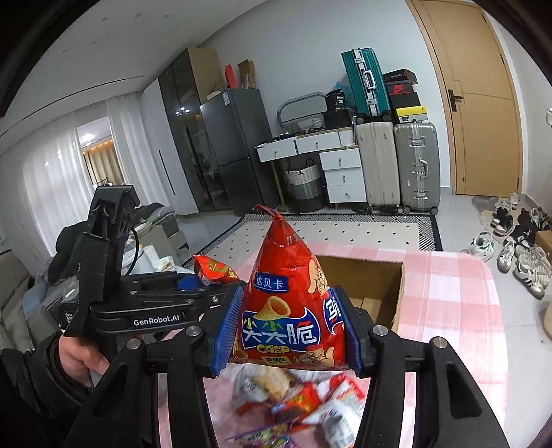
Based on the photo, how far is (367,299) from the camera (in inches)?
17.03

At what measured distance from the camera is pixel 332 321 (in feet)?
0.286

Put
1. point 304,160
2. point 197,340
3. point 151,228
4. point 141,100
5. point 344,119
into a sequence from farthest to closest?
point 141,100
point 304,160
point 344,119
point 151,228
point 197,340

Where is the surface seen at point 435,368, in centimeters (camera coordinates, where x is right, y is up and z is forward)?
(5.4, -4.7, 5.0)

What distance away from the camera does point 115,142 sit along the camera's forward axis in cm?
265.2

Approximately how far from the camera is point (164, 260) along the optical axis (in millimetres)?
1046

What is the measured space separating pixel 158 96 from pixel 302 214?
3.224 meters

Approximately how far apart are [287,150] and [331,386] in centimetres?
215.7

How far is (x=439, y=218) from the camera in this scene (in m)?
1.566

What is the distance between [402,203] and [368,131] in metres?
0.754

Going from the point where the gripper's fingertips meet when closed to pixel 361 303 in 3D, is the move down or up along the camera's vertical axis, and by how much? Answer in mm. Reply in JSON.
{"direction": "down", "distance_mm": 108}

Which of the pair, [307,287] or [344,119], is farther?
[344,119]

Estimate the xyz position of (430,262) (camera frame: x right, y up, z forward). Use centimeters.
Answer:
(39.7, -6.6, 48.0)

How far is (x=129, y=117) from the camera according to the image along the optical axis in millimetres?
2658

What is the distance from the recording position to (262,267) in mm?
93

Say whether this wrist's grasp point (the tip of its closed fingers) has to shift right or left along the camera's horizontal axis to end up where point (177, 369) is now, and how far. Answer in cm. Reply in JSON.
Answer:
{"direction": "left", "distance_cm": 3.7}

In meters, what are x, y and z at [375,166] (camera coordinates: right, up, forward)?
(0.828, 0.658, 1.740)

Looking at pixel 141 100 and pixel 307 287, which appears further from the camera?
pixel 141 100

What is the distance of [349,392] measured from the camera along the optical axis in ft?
0.803

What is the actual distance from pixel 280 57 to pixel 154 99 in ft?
7.687

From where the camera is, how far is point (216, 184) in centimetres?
301.9

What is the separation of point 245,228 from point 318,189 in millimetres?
943

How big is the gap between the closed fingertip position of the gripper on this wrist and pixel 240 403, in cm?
31.1

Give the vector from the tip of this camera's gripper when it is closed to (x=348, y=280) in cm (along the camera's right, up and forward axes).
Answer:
(13.6, -5.6, 31.0)

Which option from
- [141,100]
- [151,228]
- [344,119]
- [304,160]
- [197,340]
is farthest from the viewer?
[141,100]

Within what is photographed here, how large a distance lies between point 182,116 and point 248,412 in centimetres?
353.5

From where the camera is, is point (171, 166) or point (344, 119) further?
point (171, 166)
